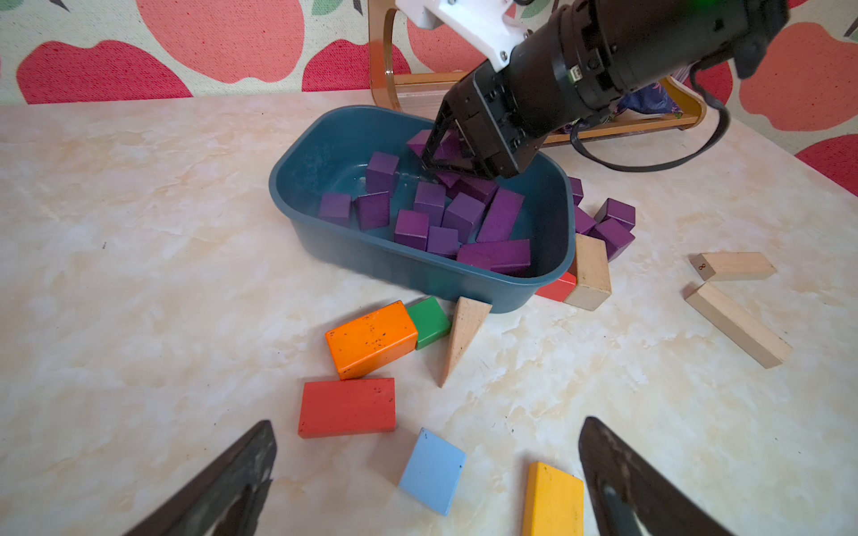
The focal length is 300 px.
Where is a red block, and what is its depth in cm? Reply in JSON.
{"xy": [345, 408], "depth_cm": 19.2}
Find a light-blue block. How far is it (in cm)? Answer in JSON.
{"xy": [432, 471], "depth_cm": 16.6}
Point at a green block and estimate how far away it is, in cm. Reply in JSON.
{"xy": [429, 323], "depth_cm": 23.2}
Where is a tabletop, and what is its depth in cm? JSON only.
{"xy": [139, 278], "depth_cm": 24.5}
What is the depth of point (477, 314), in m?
0.23
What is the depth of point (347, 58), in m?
0.47
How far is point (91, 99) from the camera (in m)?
0.40
